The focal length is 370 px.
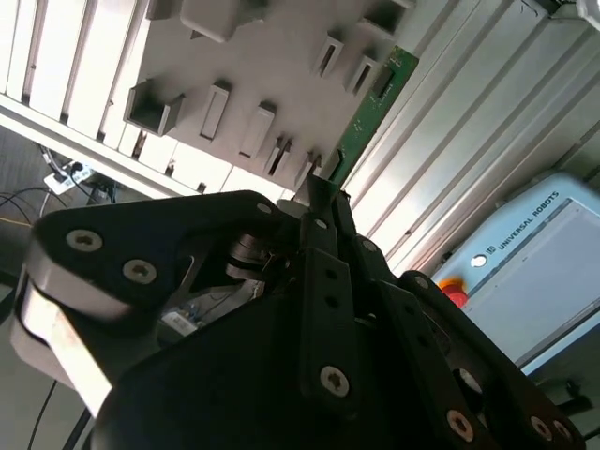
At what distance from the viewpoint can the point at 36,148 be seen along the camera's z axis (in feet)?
4.267

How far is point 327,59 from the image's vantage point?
33.2cm

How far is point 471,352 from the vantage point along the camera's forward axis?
0.102 m

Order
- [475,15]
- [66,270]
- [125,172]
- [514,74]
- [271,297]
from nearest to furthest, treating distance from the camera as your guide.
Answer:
[66,270] → [271,297] → [475,15] → [514,74] → [125,172]

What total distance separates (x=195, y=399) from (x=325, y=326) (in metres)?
0.029

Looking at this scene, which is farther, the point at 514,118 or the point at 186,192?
the point at 186,192

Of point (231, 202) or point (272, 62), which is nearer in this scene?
point (231, 202)

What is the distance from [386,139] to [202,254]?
1.064 ft

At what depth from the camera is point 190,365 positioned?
0.210ft

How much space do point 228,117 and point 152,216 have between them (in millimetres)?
304

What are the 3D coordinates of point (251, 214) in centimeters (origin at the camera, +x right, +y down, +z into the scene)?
(-1.4, -0.2, 11.1)

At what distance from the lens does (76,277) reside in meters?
0.067

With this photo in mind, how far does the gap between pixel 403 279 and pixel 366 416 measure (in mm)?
62

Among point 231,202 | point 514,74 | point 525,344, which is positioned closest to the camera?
point 231,202

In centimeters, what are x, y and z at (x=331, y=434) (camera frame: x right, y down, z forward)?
(0.6, 3.7, 6.4)

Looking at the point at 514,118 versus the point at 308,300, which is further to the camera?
the point at 514,118

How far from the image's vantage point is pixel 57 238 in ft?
0.236

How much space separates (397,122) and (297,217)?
28.5cm

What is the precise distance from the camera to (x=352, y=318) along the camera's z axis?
84 mm

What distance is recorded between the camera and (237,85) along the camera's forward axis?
0.358 m

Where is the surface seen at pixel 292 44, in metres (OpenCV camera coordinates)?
(-0.006, -0.162, 0.337)

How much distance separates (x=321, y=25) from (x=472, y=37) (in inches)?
5.42

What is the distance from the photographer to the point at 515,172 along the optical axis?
1.311ft
